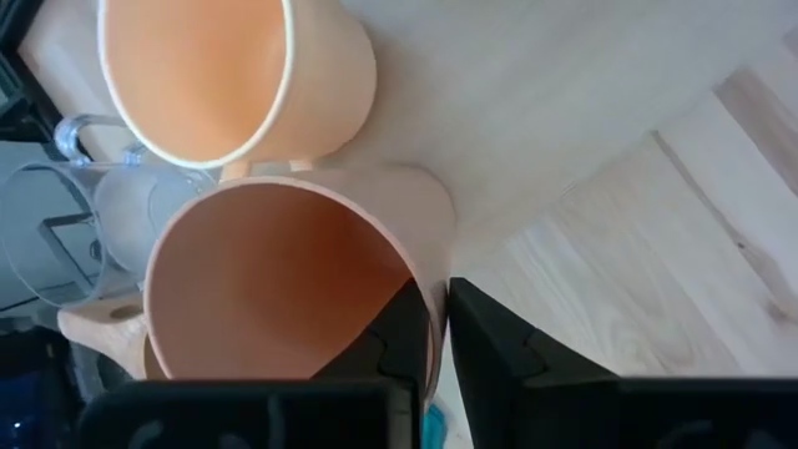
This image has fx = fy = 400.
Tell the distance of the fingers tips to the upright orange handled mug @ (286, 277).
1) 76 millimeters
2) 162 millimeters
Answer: 1)
